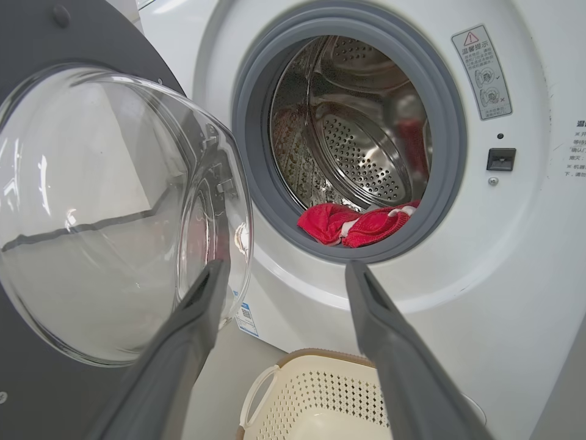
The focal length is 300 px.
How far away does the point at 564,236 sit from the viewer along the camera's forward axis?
0.280 meters

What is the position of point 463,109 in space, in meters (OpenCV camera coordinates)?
(0.166, -0.108, 0.296)

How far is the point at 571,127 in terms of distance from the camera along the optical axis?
0.243m

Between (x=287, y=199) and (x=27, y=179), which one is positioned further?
(x=287, y=199)

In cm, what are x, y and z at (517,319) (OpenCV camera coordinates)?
(25.0, 11.1, 34.1)

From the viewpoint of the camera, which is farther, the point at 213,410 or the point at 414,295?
the point at 213,410

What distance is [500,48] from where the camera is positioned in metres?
0.257

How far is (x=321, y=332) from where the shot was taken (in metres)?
0.557

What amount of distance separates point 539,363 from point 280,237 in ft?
1.254

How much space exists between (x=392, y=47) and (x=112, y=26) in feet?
0.950

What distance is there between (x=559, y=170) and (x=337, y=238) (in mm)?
288

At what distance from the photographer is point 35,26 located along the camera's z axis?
0.698 feet

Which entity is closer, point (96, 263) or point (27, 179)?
point (27, 179)

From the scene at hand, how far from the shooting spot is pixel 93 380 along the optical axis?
0.231 meters

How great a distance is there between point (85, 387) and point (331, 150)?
2.195ft

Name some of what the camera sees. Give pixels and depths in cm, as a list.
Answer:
- clothes (356, 223): 48.1 cm

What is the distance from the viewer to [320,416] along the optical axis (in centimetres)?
53.9

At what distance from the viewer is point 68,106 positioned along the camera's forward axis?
8.68 inches
